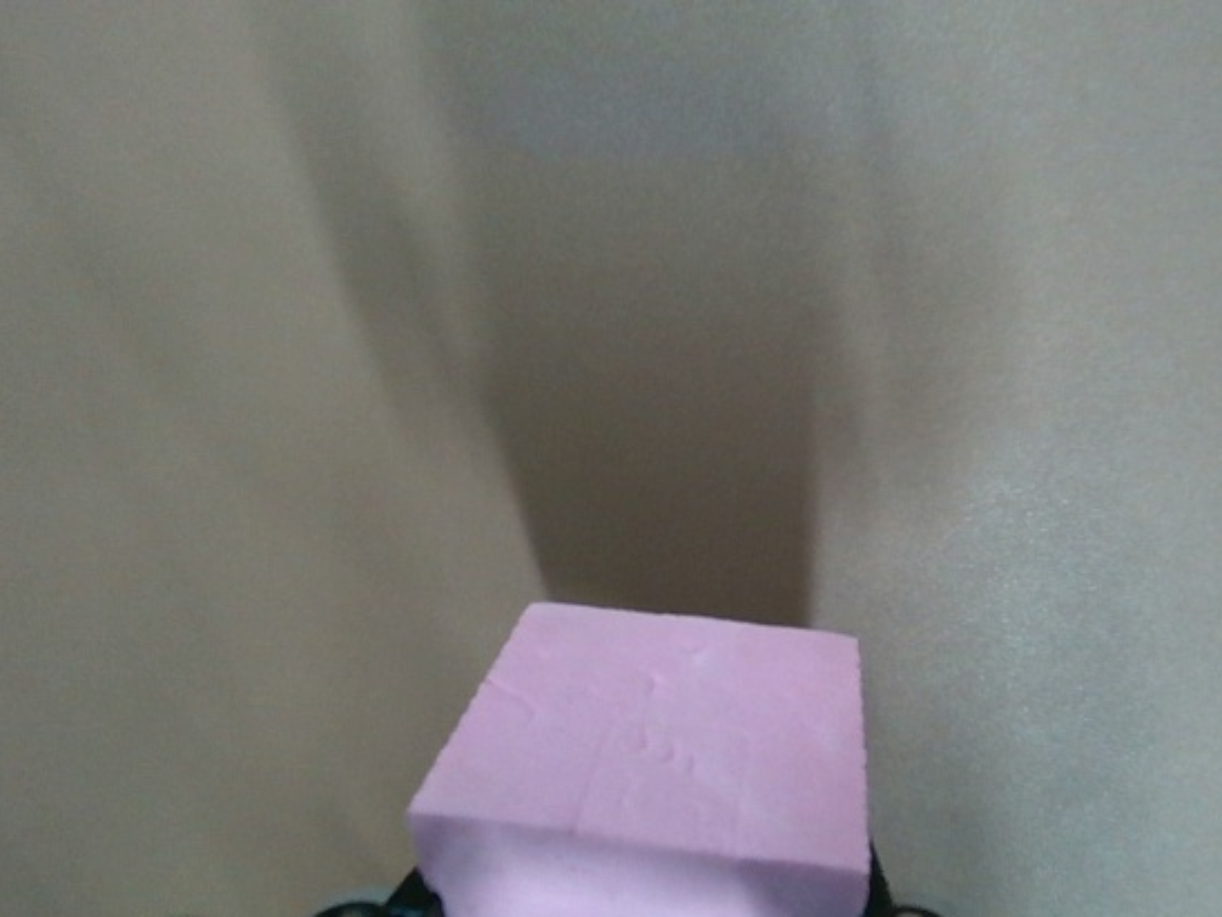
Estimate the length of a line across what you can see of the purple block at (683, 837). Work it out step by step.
Actual size ≈ 6.3 cm
Opposite edges: (413, 837), (866, 837)
Apparent size = 866 - 413 = 453 px
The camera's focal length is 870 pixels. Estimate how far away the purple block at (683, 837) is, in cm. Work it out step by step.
Distance from the camera = focal length · actual size / apparent size = 870 · 6.3 / 453 = 12.1 cm
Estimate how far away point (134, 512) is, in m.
0.243
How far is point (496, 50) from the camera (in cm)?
17.9
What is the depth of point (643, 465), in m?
0.207
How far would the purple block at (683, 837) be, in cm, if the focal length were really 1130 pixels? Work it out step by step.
Distance from the camera = focal length · actual size / apparent size = 1130 · 6.3 / 453 = 15.7 cm
